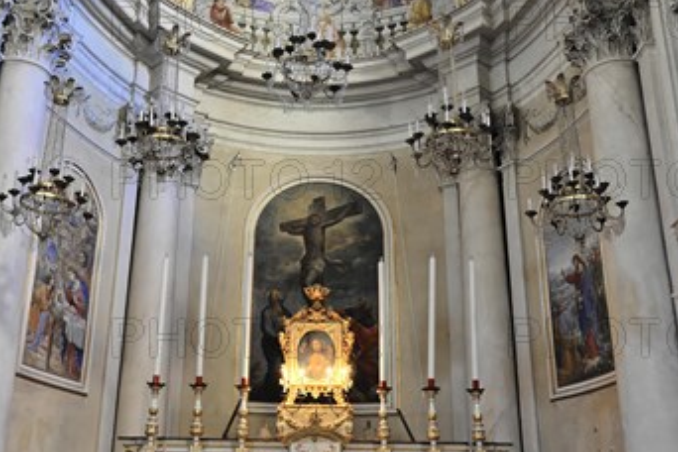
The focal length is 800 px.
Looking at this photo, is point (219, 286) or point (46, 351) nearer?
point (46, 351)

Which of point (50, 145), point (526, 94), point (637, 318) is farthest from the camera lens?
point (526, 94)

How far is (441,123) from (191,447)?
437 cm

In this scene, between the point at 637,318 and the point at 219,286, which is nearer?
the point at 637,318

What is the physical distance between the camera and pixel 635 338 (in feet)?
26.7

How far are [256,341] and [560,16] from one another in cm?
632

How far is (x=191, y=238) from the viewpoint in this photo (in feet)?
40.2

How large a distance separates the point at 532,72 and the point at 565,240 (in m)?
2.76

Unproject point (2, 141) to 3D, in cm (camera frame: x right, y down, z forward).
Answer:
(-367, -92, 859)

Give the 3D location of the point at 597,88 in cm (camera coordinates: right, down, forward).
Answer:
(291, -155, 918)

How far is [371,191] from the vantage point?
13.2m

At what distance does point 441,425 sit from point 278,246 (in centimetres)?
373

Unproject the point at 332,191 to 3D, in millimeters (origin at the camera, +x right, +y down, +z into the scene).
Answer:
(-121, -572, 13231)

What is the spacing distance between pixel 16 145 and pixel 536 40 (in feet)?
24.0

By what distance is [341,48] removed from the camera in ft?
45.6

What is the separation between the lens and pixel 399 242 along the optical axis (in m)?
12.8

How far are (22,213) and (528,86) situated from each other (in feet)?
24.3

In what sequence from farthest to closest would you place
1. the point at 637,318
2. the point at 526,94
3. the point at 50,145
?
the point at 526,94, the point at 50,145, the point at 637,318

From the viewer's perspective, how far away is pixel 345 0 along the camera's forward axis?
14225 millimetres

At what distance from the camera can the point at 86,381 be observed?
1010 centimetres

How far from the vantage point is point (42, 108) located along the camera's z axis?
9217mm

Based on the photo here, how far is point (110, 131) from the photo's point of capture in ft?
37.2

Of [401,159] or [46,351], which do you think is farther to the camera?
[401,159]
